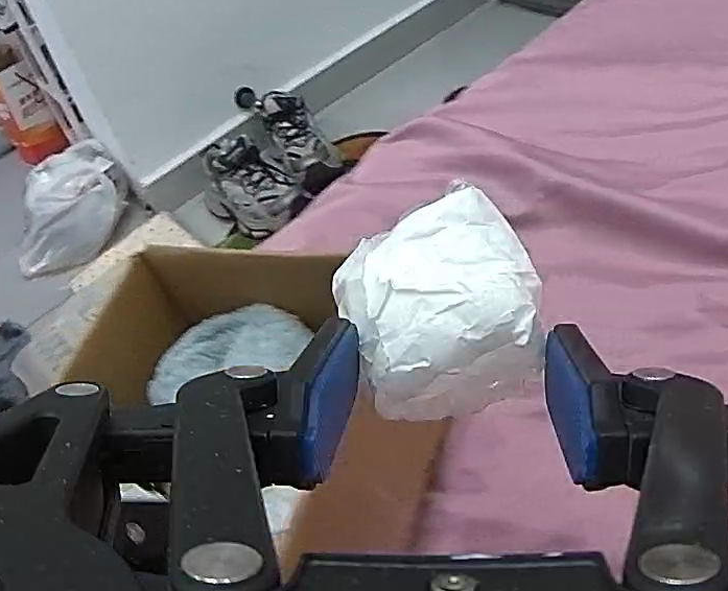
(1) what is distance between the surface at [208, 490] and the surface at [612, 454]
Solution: Approximately 0.052m
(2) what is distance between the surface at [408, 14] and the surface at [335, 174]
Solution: Approximately 0.494m
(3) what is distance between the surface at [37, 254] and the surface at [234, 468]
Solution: Approximately 1.472m
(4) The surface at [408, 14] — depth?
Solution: Approximately 1.598m
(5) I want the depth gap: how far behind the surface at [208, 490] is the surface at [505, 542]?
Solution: Approximately 0.243m
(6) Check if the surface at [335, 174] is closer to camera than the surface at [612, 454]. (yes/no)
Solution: No
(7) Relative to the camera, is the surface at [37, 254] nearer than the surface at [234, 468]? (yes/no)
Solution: No
